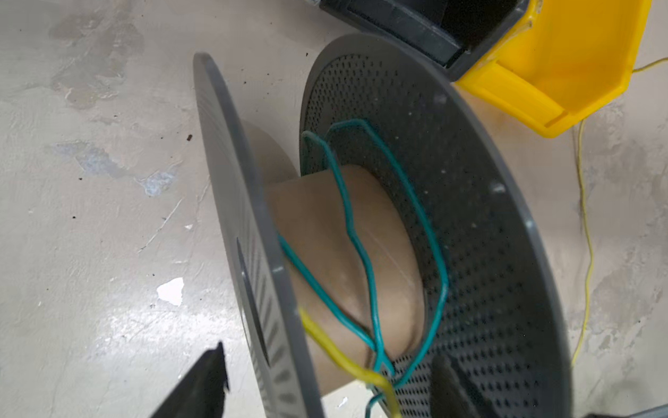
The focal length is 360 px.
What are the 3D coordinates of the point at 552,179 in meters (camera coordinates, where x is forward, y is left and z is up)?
(0.378, -0.230, 0.031)

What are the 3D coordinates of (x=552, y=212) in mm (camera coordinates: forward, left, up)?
(386, -233, -1)

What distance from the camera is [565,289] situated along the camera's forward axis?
0.413 m

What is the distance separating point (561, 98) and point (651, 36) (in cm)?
21.8

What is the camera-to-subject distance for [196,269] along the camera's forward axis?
0.822ft

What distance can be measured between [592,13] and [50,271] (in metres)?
0.462

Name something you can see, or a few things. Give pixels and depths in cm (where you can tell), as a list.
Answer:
- spool (500, 248)
- yellow cable (335, 351)
- table (3, 136): 19.6 cm
- green cable (348, 219)

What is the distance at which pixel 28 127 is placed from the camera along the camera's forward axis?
19.9cm

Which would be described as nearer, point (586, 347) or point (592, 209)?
point (592, 209)

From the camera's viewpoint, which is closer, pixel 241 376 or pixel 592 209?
pixel 241 376

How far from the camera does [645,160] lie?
0.440 meters

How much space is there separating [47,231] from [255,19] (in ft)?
0.589

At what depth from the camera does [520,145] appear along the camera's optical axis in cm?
35.2

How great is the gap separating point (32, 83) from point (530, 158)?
1.336ft

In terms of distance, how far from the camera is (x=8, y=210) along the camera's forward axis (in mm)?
203

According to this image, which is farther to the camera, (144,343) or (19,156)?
(144,343)

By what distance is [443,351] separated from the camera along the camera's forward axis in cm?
13.0

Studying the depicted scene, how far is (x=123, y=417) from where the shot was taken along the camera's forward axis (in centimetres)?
25.0
